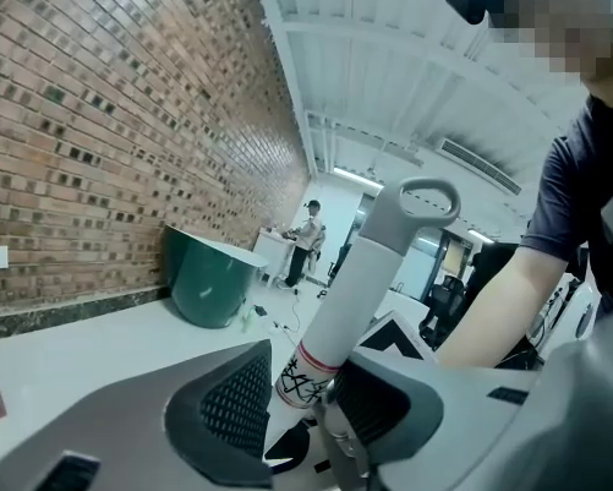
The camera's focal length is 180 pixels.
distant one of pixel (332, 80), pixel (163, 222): Pixel (332, 80).
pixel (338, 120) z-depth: 2.6 meters.
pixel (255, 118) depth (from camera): 1.6 meters.
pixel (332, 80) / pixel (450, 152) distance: 2.0 meters.
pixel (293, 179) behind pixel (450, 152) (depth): 1.2 meters.
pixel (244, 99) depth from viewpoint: 1.3 meters.
